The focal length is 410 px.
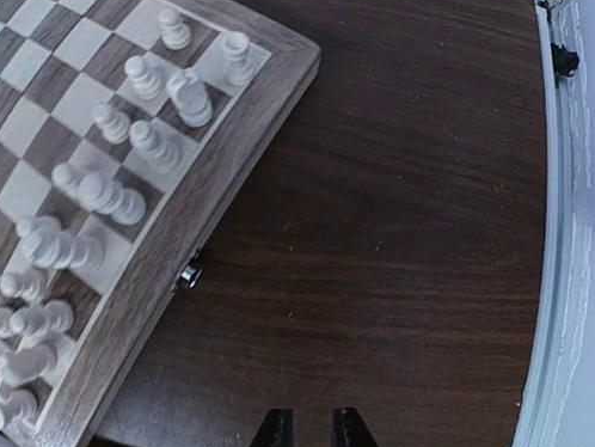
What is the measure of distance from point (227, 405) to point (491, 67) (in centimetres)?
27.3

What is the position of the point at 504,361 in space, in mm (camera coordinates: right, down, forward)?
(126, 86, 217)

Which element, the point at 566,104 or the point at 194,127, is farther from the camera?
the point at 566,104

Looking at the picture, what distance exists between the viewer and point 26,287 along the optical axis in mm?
173

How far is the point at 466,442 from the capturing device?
20.8 cm

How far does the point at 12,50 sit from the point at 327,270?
0.801 feet

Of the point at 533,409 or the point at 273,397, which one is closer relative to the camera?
the point at 273,397

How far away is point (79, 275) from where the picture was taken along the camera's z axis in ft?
0.613

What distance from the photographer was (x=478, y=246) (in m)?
0.226

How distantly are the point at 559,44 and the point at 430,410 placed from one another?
322 millimetres

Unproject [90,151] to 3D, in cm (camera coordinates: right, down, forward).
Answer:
(-11.1, -3.8, 19.6)

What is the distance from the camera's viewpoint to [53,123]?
196 mm

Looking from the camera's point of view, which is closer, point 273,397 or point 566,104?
point 273,397

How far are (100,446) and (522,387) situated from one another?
0.260 metres

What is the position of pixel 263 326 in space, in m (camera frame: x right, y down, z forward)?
(-0.018, 0.056, 0.214)

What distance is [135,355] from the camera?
198mm

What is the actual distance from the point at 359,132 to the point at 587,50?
243 mm

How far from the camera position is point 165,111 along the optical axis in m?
0.201

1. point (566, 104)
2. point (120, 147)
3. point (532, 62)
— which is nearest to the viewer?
point (120, 147)

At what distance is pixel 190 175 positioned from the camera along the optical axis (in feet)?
0.647

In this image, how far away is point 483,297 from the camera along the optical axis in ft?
0.729

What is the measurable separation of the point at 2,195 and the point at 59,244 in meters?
0.086

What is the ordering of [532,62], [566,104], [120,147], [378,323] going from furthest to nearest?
[566,104]
[532,62]
[378,323]
[120,147]
